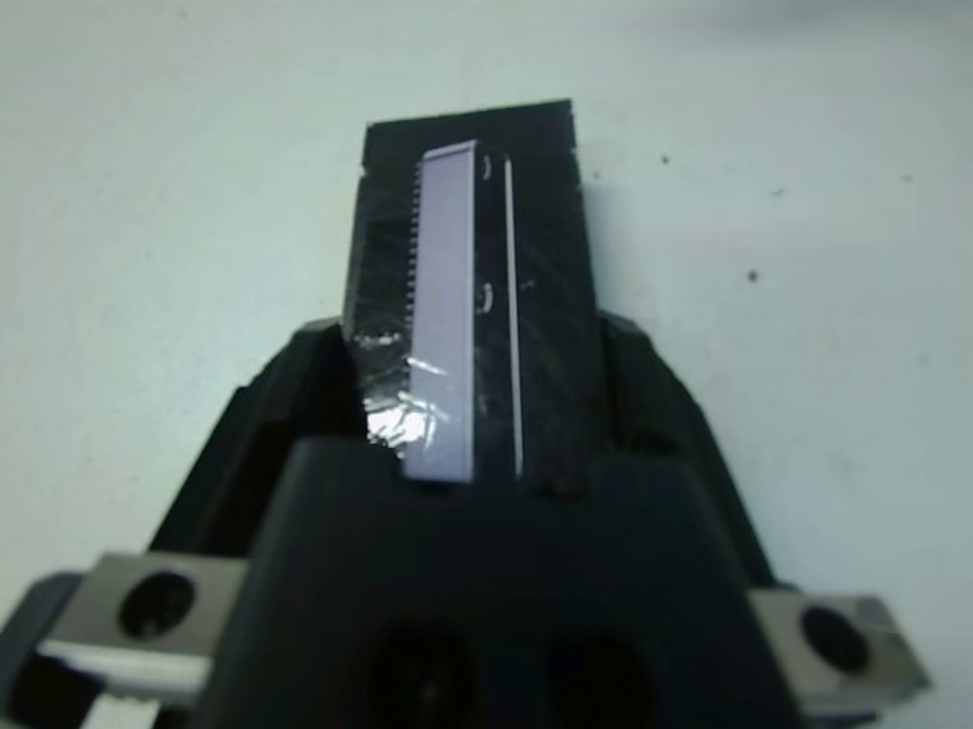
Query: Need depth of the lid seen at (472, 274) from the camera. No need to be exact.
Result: The camera is 10 cm from the lid seen at (472, 274).
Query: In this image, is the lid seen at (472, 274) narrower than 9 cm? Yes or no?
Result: Yes
